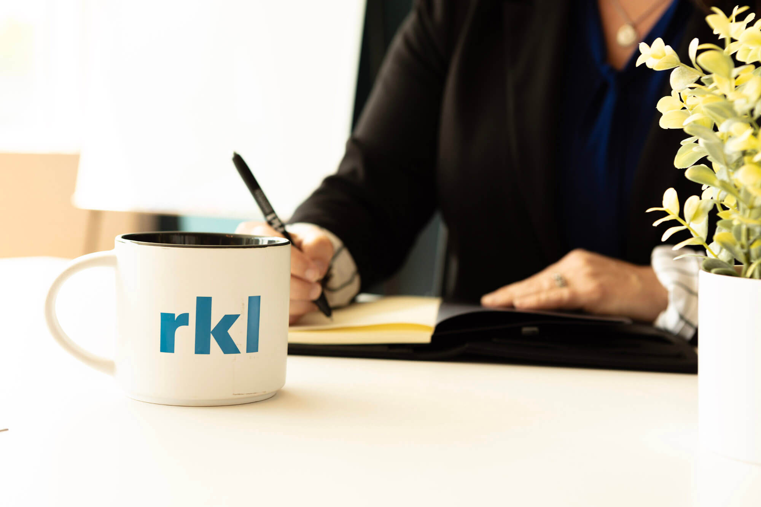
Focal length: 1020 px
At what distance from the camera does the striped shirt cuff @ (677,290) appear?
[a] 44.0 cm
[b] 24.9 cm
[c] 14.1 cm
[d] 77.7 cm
[d]
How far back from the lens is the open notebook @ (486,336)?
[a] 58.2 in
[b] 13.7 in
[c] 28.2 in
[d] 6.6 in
[c]
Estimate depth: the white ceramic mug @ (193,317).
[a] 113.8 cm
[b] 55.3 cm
[b]
